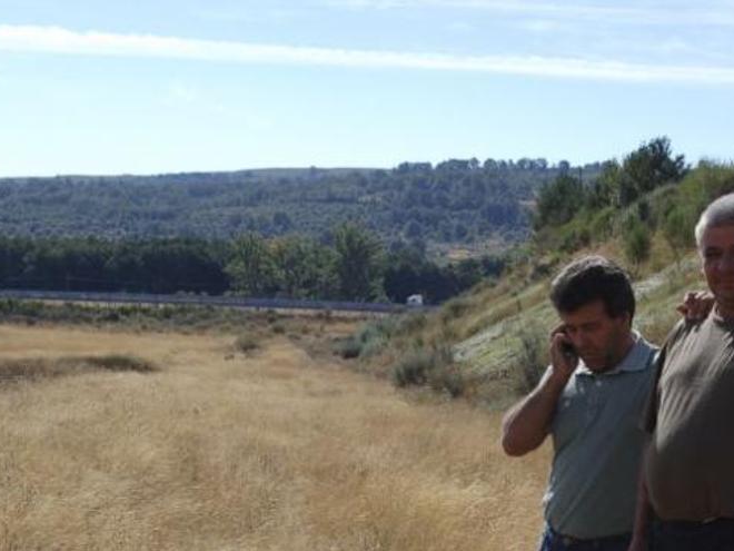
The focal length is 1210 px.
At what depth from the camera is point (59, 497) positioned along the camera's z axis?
815cm

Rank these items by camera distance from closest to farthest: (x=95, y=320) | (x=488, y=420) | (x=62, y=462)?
(x=62, y=462)
(x=488, y=420)
(x=95, y=320)

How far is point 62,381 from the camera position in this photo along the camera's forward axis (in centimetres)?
2252

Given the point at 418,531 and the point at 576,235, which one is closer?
the point at 418,531

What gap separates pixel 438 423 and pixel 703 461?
442 inches

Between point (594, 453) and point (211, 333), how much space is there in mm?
58060

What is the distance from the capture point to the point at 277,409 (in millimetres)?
17382

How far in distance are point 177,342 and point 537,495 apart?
40.4 m

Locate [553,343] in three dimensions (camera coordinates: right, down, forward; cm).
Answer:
(60, 22, 387)

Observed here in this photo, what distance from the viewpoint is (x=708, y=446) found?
3454 mm

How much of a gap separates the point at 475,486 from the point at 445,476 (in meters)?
0.95

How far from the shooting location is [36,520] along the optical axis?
7316 millimetres

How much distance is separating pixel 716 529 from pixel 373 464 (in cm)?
728

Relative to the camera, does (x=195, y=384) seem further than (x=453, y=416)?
Yes

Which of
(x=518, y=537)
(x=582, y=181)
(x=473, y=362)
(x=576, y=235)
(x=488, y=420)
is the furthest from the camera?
(x=582, y=181)

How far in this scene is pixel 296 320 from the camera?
73.3 meters

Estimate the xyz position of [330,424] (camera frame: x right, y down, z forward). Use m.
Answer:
(-0.44, 1.83, 14.92)

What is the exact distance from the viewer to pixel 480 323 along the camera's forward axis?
29.1m

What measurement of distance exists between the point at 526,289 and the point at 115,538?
2539cm

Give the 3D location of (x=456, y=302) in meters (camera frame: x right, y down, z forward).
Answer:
(2.74, 0.82, 37.08)

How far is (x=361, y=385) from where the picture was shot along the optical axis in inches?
968

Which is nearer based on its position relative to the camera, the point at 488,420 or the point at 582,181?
the point at 488,420

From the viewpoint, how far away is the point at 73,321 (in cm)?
6709
